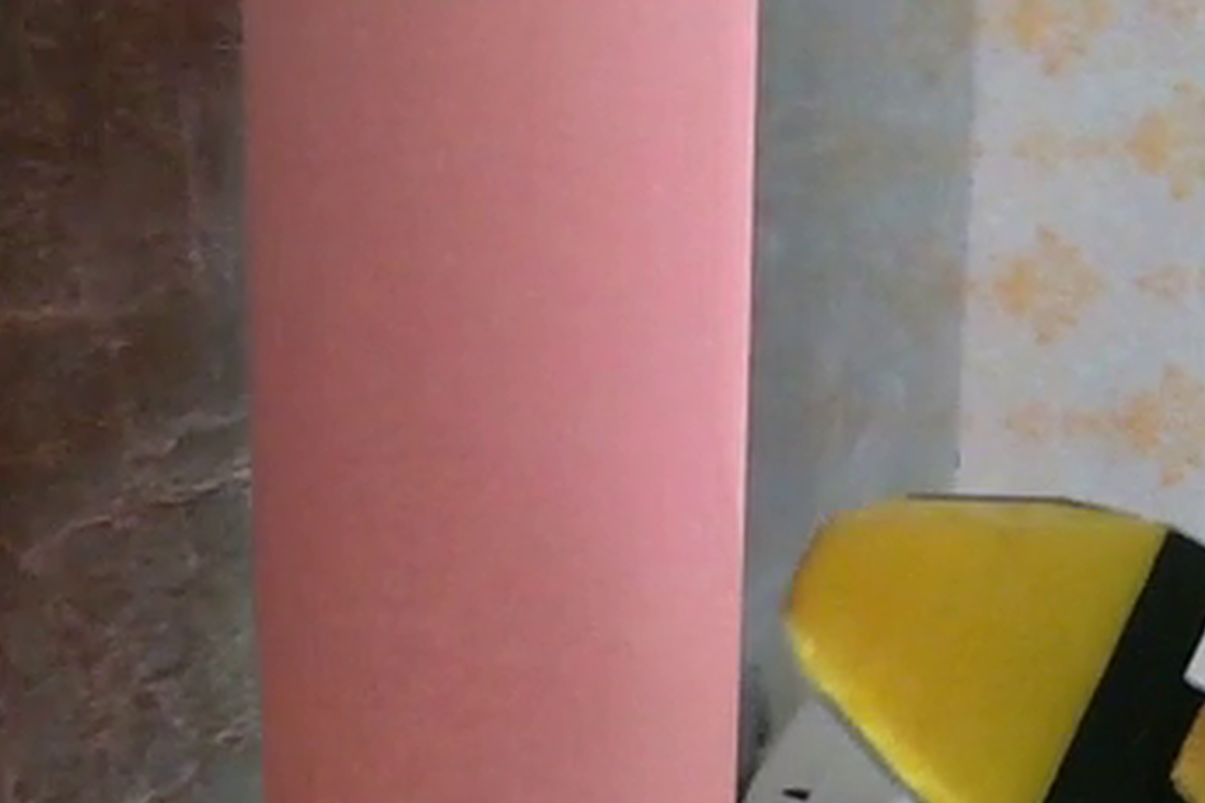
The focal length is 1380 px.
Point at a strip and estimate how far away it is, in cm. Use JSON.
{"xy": [497, 315], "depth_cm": 6.1}
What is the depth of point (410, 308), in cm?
6.1
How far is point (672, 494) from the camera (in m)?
0.064
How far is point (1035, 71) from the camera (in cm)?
72.1
